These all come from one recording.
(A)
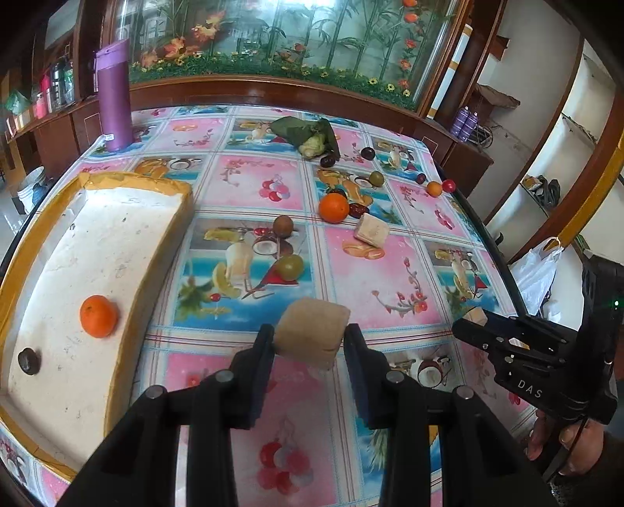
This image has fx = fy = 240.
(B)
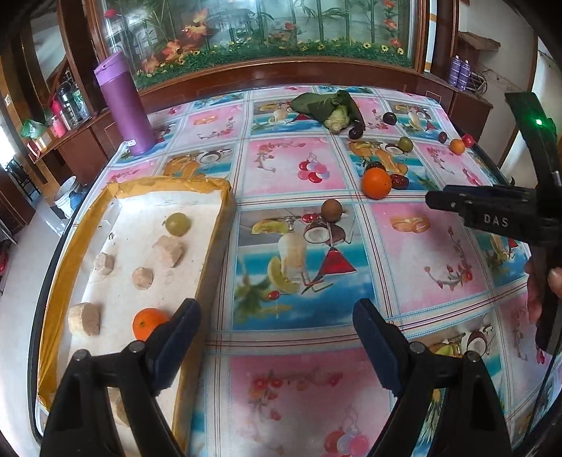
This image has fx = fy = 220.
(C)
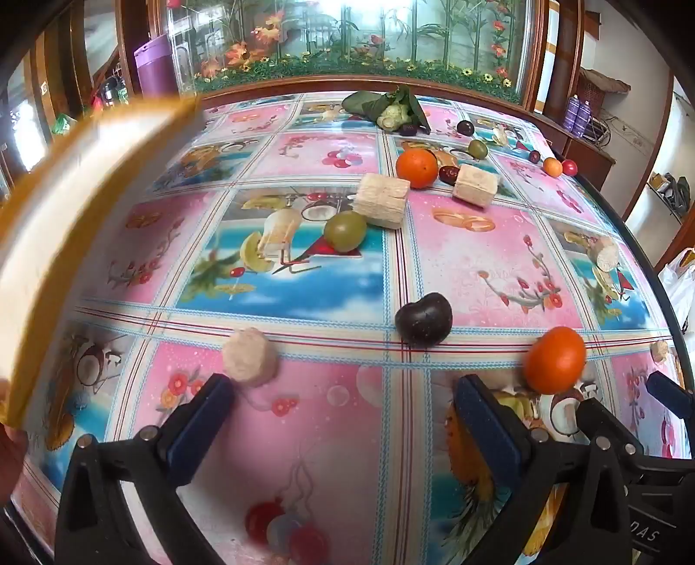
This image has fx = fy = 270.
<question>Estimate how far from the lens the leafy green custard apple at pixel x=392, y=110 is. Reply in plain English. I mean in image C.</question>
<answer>The leafy green custard apple at pixel x=392, y=110 is at a depth of 0.279 m.</answer>
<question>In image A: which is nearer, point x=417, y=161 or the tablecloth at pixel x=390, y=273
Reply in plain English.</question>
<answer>Comparing point x=417, y=161 with the tablecloth at pixel x=390, y=273, the nearer to the camera is the tablecloth at pixel x=390, y=273.</answer>
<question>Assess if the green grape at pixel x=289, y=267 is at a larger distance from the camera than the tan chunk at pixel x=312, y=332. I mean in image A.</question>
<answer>Yep.</answer>
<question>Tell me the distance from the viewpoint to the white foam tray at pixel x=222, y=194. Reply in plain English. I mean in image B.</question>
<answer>The range from the camera to the white foam tray at pixel x=222, y=194 is 0.210 m.</answer>
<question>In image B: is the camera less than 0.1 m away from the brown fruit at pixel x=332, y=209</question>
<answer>Nope.</answer>
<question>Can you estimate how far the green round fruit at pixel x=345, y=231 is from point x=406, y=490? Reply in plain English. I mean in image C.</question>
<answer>The green round fruit at pixel x=345, y=231 lies at a distance from point x=406, y=490 of about 0.134 m.</answer>
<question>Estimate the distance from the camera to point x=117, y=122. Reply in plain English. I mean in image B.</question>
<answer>Measured from the camera, point x=117, y=122 is 0.300 m away.</answer>
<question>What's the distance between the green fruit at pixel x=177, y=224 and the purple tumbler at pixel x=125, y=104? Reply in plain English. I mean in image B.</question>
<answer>The straight-line distance between the green fruit at pixel x=177, y=224 and the purple tumbler at pixel x=125, y=104 is 0.292 m.</answer>
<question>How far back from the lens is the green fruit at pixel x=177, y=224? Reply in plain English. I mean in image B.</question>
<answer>The estimated depth of the green fruit at pixel x=177, y=224 from the camera is 0.213 m.</answer>
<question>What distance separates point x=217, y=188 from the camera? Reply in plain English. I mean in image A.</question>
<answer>Point x=217, y=188 lies at roughly 0.278 m from the camera.</answer>
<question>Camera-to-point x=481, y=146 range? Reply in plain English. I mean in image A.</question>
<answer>The depth at point x=481, y=146 is 1.133 m.</answer>
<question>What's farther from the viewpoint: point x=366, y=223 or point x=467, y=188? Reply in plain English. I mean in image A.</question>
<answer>Out of point x=366, y=223 and point x=467, y=188, the one further from the camera is point x=467, y=188.</answer>
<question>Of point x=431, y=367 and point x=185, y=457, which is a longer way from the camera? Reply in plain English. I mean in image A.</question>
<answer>Of the pair point x=431, y=367 and point x=185, y=457, the one farther out is point x=431, y=367.</answer>
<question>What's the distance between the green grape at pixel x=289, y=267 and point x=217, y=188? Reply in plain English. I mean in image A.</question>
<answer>The straight-line distance between the green grape at pixel x=289, y=267 and point x=217, y=188 is 0.158 m.</answer>
